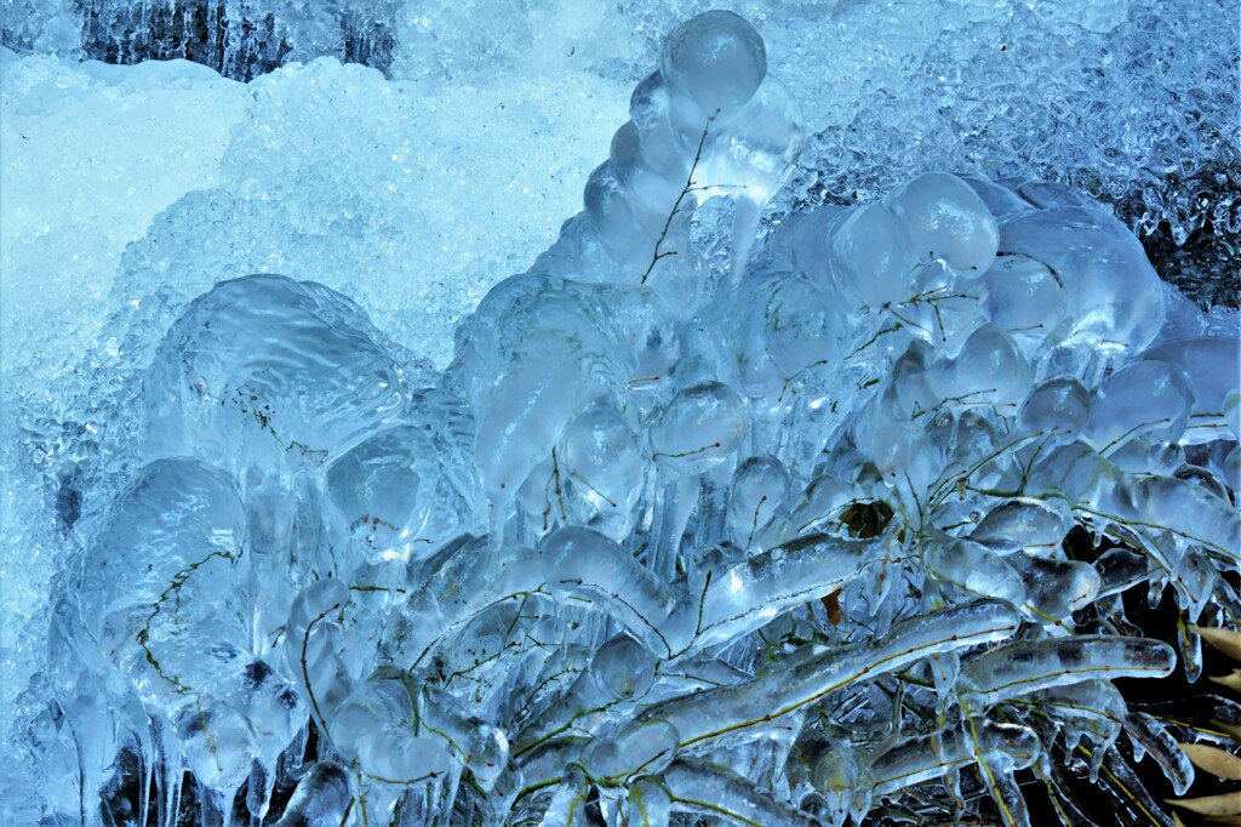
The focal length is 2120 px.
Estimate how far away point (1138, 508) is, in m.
1.041
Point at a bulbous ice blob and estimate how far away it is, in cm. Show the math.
Pixel: (269, 375)
Edge pixels: (146, 391), (396, 360)
Apparent size = √((396 - 146)² + (391 - 360)²) = 252 px
Real size ≈ 11.0 cm
Distance from the camera = focal length · real size / apparent size = 2120 · 11.0 / 252 = 92.5 cm
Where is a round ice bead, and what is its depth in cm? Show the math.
Pixel: (947, 221)
Edge pixels: (905, 186), (993, 260)
Apparent size = √((993 - 905)² + (260 - 186)²) = 115 px
Real size ≈ 5.2 cm
Distance from the camera = focal length · real size / apparent size = 2120 · 5.2 / 115 = 95.9 cm
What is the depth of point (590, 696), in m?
0.938
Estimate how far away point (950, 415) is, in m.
1.015
